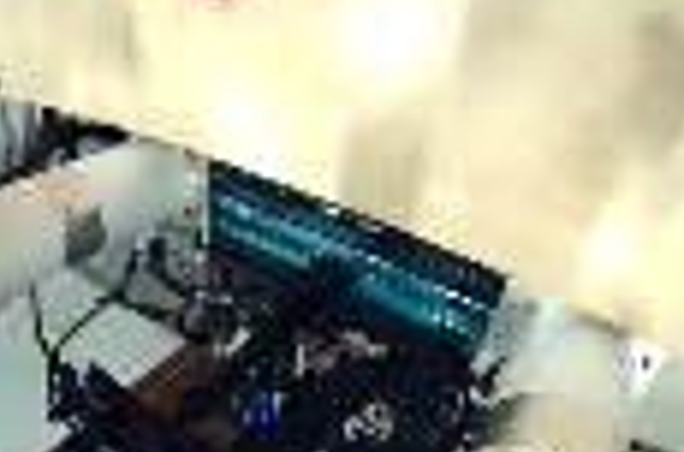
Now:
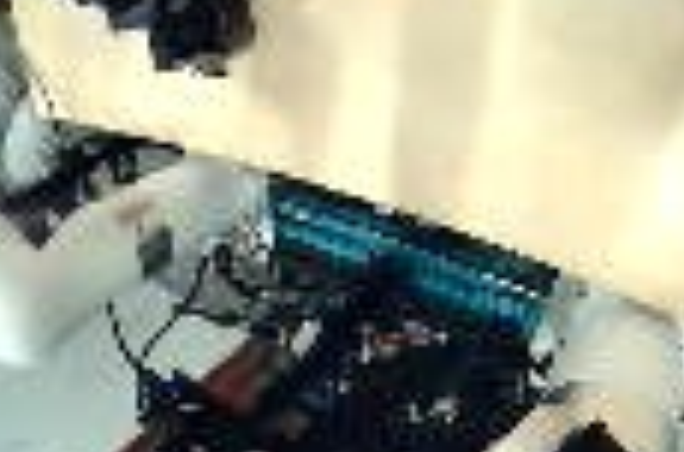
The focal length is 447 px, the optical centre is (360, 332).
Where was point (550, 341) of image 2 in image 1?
[494, 355]
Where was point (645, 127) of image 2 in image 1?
[608, 142]
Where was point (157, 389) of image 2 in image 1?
[71, 384]
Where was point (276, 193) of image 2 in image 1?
[219, 186]
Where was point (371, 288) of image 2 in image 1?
[312, 296]
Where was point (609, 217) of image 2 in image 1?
[564, 231]
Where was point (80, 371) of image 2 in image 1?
[6, 367]
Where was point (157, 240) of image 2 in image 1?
[88, 226]
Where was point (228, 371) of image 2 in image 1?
[158, 376]
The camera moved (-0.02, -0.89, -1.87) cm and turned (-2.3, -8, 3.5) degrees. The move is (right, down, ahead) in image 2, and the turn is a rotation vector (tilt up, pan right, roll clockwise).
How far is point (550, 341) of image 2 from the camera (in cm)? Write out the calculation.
In image 1: (494, 355)
Lens distortion: too large to triangulate
Depth by eye ≈ 39.3 cm
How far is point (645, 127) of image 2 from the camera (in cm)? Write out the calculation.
In image 1: (608, 142)
Lens distortion: too large to triangulate
Depth by eye ≈ 21.7 cm
